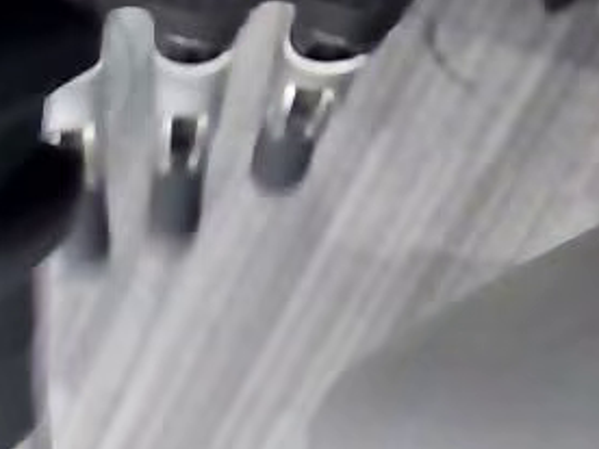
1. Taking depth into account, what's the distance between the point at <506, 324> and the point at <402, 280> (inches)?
18.4 in
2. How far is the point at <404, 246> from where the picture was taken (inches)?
26.2 in
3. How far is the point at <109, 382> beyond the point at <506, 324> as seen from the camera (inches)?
21.4 in
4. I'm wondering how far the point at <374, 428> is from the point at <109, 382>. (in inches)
24.3 in
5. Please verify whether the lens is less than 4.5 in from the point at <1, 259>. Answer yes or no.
yes
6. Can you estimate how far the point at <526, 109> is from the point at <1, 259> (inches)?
25.0 in
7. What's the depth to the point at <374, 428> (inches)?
7.4 in
